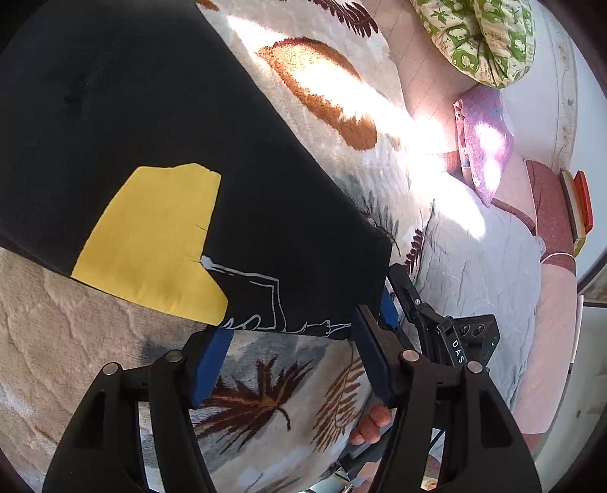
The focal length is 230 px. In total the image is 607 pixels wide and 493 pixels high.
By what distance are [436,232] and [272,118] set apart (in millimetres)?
408

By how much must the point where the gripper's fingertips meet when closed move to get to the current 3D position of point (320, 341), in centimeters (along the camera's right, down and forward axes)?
(2.5, 4.4, 5.5)

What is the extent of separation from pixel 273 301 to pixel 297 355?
0.238 ft

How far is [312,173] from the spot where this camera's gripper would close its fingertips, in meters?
0.080

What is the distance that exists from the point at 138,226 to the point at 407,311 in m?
0.197

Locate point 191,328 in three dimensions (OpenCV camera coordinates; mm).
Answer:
(-50, 40, 103)

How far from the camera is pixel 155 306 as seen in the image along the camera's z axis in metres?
0.073

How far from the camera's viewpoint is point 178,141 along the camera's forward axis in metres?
0.078

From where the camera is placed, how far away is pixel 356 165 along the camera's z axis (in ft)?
0.658

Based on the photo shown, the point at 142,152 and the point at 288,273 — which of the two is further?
the point at 288,273

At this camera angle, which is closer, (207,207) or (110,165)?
(110,165)

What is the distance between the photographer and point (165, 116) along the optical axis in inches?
2.85

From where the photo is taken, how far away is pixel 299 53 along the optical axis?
0.434 ft

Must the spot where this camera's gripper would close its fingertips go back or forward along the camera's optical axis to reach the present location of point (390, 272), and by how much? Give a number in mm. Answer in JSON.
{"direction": "forward", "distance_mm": 55}

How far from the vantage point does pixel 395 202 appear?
280mm

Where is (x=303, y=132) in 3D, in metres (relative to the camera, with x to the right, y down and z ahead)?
(0.008, -0.080, 0.147)

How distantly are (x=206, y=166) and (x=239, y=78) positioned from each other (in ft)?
0.169

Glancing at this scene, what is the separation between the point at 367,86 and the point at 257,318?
0.271m

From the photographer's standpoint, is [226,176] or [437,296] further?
[437,296]

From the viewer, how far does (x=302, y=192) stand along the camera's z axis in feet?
0.420

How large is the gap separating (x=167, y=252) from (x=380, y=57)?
377 millimetres

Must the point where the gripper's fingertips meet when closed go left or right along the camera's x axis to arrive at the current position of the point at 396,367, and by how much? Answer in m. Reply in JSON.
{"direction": "right", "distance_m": 0.037}

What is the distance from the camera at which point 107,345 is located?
0.071 meters

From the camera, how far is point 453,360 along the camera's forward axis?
0.131 metres

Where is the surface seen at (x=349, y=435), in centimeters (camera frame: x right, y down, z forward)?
(9.2, 29.9, 27.8)

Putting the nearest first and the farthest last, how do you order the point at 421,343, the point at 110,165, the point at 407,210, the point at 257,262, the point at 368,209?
1. the point at 110,165
2. the point at 257,262
3. the point at 421,343
4. the point at 368,209
5. the point at 407,210

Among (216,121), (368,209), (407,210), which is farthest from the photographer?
(407,210)
